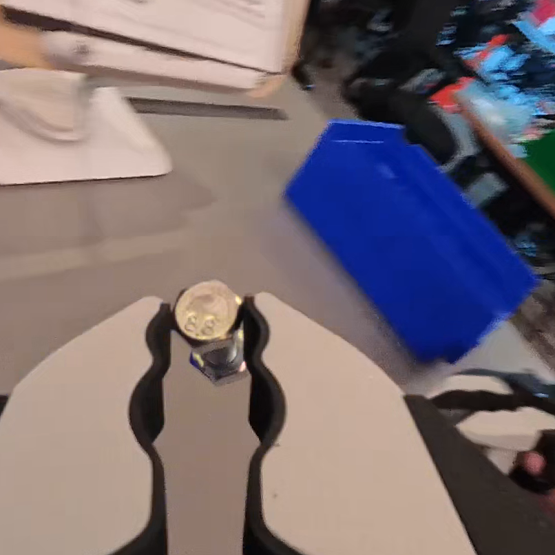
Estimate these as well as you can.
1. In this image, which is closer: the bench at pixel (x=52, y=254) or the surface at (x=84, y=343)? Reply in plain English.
Of the bench at pixel (x=52, y=254) and the surface at (x=84, y=343), nearest the camera position is the surface at (x=84, y=343).
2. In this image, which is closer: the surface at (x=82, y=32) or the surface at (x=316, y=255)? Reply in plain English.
Of the surface at (x=82, y=32) and the surface at (x=316, y=255), nearest the camera position is the surface at (x=82, y=32).
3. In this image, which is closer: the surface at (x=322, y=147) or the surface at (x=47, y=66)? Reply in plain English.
Of the surface at (x=322, y=147) and the surface at (x=47, y=66), nearest the camera position is the surface at (x=47, y=66).
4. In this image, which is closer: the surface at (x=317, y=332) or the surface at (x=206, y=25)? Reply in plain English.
Of the surface at (x=317, y=332) and the surface at (x=206, y=25), nearest the camera position is the surface at (x=317, y=332).
